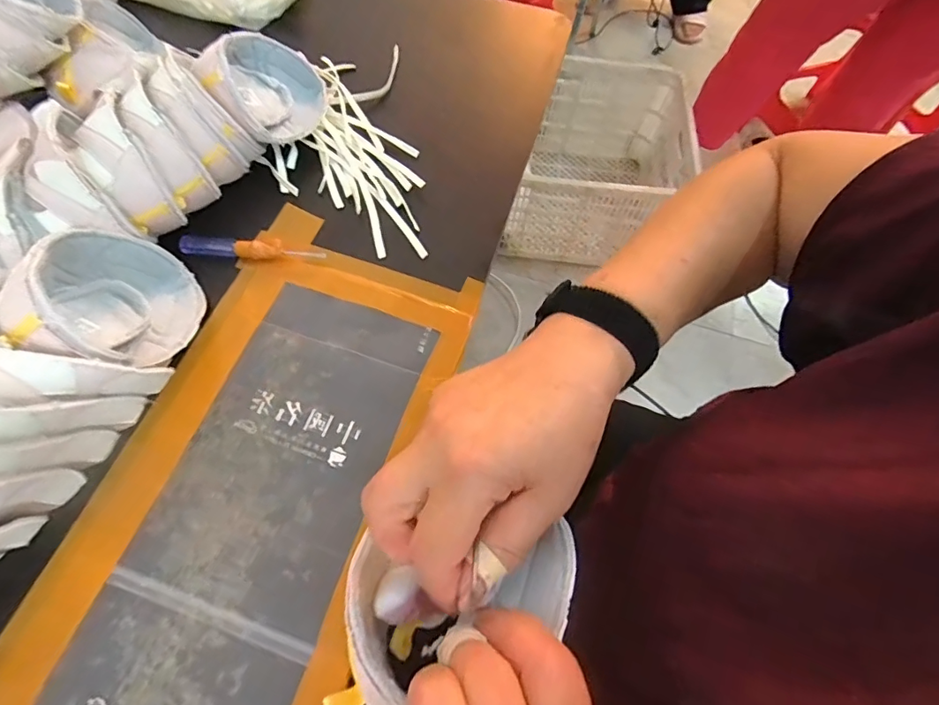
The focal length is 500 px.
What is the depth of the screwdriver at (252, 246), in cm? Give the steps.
Edge pixels: (177, 245), (326, 254)
Actual size parallel to the image plane ≈ 12.9 cm
Apparent size = √((326 − 177)² + (254 − 245)²) = 149 px
Distance from the camera = focal length × actual size / apparent size = 500 × 12.9 / 149 = 43.3 cm
